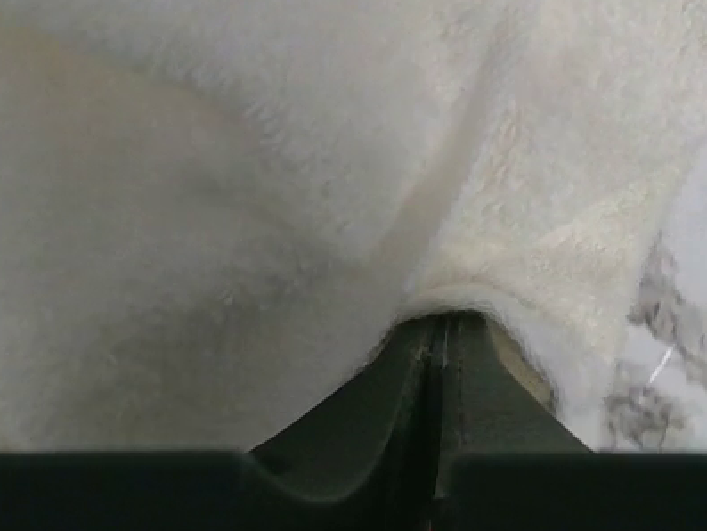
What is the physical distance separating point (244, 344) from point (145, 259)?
25 mm

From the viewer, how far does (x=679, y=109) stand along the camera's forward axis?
0.162 metres

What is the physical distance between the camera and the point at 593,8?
0.149 metres

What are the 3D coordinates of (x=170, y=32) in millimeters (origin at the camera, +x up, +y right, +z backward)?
(40, -30, -135)

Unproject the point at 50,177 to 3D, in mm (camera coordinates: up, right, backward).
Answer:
(15, -50, -140)

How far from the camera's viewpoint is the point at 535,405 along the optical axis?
0.092 metres

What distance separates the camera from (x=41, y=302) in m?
0.144

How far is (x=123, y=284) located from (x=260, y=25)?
52mm

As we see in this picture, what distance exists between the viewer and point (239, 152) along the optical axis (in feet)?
0.471

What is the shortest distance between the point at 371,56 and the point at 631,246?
0.252ft

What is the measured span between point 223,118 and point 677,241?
0.358 ft

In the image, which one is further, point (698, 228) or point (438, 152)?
point (698, 228)

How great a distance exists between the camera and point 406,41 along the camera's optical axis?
0.145 metres

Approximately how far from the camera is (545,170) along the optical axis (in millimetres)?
158

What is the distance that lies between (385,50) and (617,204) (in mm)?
64

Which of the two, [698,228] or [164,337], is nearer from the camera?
[164,337]

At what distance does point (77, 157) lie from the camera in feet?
0.460

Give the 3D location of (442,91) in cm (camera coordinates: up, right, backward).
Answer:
(3.4, 1.8, -14.8)

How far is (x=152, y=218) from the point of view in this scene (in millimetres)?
145

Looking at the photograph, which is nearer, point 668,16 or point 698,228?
point 668,16

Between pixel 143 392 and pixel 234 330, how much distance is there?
2.0cm
